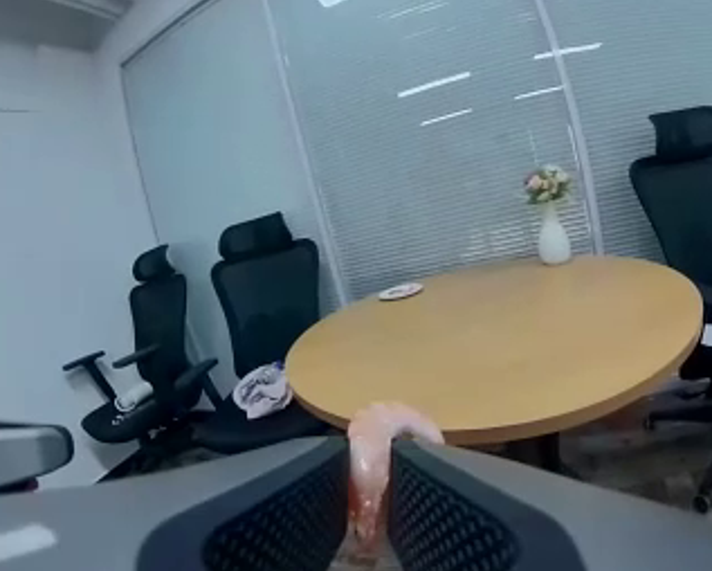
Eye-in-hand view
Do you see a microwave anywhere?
No
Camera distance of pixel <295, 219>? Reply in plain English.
I'd estimate 1.511 meters.
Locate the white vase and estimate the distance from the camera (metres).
<549, 234>, 0.952 meters
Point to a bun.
I can't answer that: there isn't a bun in the photo.
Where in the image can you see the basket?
I don't see the basket anywhere in the frame.
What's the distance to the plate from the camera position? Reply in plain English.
About 1.158 meters from the camera.
